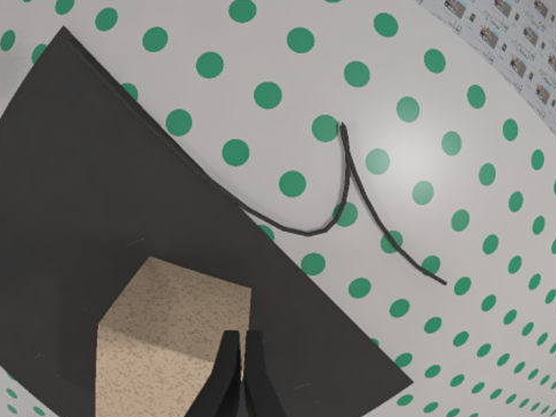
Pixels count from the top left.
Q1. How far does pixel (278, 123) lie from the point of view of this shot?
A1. Roughly 224 mm.

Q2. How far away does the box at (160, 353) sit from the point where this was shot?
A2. I'd say 157 mm.

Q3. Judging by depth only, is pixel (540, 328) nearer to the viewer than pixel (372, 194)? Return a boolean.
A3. false

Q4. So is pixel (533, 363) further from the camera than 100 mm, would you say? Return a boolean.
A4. true

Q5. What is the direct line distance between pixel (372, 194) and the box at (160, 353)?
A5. It comes to 179 mm.

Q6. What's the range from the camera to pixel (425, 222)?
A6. Maybe 248 mm.

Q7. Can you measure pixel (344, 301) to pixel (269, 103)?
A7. It's about 166 mm.

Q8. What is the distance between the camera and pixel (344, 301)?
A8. Close to 263 mm.

